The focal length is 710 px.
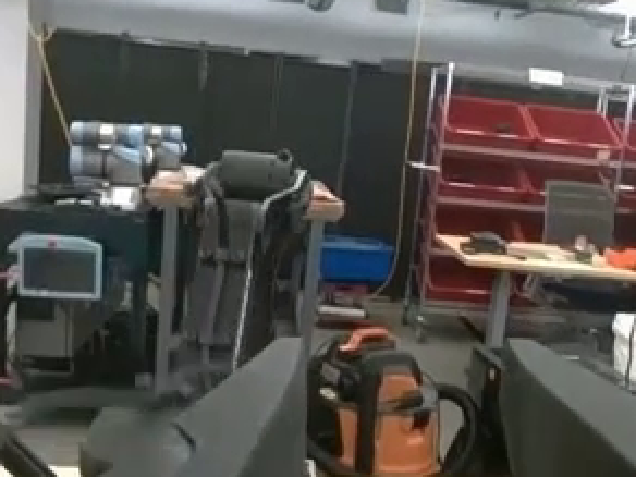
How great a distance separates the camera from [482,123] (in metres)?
4.208

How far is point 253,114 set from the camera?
190.36 inches

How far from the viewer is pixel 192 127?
191.04 inches

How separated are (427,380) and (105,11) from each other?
4069 mm

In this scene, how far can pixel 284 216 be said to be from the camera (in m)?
0.591

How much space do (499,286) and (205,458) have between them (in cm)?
348.3

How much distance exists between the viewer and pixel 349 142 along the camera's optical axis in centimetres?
481.3

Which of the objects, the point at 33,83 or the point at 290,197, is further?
the point at 33,83

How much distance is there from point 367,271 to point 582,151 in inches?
59.63

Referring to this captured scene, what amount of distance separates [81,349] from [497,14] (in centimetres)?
381.5

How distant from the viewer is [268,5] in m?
5.210

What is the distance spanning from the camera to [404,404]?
7.344 feet

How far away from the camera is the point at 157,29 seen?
523.1 cm

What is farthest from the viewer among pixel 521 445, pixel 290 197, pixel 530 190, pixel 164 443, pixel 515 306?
pixel 530 190

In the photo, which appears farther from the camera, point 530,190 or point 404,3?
point 404,3

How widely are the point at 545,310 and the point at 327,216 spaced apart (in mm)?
1452

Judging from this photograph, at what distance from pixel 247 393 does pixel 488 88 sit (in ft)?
15.554

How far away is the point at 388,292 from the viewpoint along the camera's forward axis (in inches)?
184.29

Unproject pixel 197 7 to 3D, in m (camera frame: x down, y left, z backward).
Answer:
(-1.703, 0.887, -5.227)

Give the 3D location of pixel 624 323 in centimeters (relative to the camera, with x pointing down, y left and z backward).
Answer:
(34.1, -122.8, -277.1)

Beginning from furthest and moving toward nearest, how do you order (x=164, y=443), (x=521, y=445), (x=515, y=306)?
(x=515, y=306) → (x=521, y=445) → (x=164, y=443)

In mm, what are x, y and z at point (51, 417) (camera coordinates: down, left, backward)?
(725, 1078, -2863)

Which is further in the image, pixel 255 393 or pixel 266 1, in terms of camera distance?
pixel 266 1
